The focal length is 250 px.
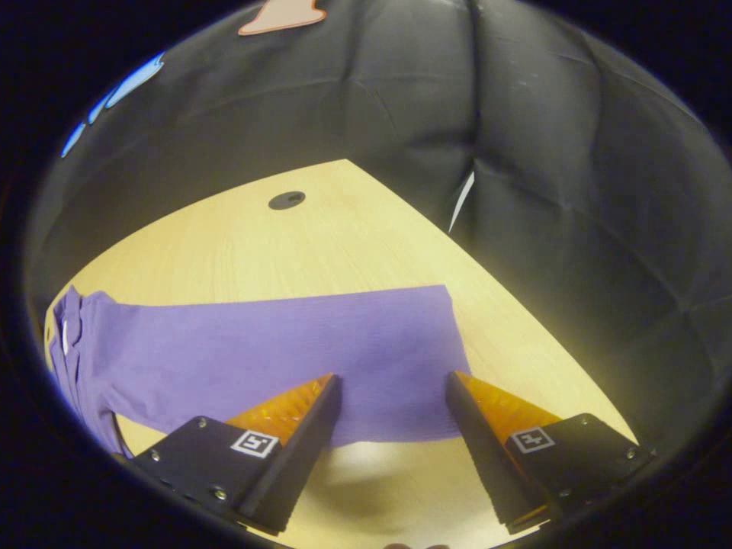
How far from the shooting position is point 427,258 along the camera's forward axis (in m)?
0.230

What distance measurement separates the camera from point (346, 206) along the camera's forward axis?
31.8cm

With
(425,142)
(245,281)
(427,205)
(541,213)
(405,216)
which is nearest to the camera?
(245,281)

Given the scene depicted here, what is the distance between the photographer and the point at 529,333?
0.158 meters

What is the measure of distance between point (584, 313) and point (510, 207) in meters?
0.306

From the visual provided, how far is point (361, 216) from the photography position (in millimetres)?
295

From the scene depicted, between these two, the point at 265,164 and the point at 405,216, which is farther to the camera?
the point at 265,164

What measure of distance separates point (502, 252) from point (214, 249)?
55.6cm

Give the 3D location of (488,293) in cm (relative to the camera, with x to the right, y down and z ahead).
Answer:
(10.6, 1.8, 19.3)

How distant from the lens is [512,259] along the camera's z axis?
479 millimetres

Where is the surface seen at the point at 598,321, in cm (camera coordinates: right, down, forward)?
(47.8, 10.9, 32.6)

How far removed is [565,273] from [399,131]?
49.8cm

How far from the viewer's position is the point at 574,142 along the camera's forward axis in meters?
0.237

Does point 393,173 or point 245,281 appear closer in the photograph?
point 245,281

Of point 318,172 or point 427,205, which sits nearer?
point 318,172

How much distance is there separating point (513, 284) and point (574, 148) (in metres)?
0.375

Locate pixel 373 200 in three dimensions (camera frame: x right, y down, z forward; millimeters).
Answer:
(8, -115, 324)

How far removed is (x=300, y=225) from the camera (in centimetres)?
29.2

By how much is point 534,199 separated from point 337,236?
1.275 feet

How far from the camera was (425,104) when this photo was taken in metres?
0.391

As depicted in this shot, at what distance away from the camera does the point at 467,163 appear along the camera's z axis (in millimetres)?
523

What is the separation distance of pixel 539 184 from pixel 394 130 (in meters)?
0.333

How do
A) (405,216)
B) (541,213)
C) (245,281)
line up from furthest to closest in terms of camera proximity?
(541,213) → (405,216) → (245,281)
